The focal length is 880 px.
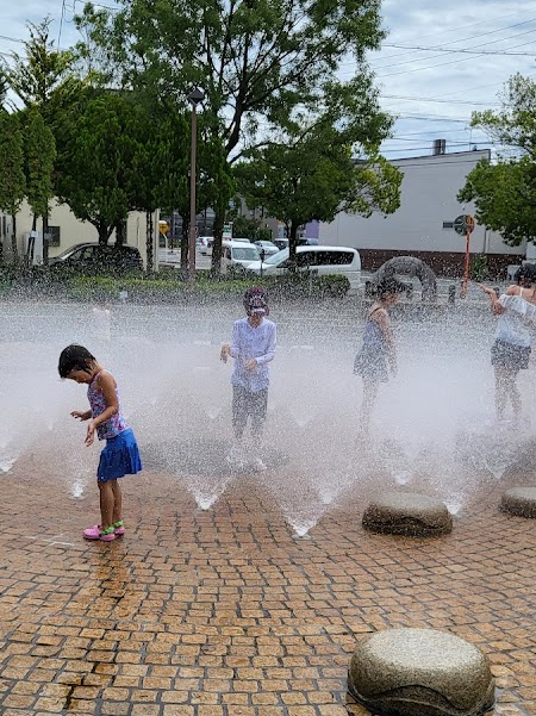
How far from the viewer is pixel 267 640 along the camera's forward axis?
4.59m

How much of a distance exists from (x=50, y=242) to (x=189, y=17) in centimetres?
1506

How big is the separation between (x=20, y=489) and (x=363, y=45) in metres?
25.5

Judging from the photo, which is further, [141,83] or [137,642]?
[141,83]

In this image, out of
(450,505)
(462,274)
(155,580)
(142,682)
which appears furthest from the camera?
(462,274)

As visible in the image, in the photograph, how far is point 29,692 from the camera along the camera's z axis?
392 cm

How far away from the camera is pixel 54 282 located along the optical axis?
92.1 feet

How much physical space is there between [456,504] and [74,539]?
3.15 meters

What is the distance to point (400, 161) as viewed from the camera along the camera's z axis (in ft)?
176

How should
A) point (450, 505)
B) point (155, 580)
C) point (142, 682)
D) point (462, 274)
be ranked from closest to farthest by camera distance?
point (142, 682) → point (155, 580) → point (450, 505) → point (462, 274)

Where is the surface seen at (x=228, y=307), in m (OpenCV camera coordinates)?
(-1.21, -1.49, 26.59)

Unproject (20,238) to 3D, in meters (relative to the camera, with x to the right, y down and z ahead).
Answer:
(-11.13, -5.34, 39.43)

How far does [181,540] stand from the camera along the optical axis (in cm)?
614

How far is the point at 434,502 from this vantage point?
6546 millimetres

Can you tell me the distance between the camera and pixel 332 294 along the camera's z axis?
32.4 m

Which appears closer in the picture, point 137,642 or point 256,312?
point 137,642

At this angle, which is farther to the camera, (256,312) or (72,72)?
(72,72)

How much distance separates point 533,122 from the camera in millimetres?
28401

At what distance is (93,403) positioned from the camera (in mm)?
5979

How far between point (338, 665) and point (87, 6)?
2986 cm

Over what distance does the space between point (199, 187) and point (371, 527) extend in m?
24.3

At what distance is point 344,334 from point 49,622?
18.2m

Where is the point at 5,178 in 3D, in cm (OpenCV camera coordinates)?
(-843, -575, 2817)
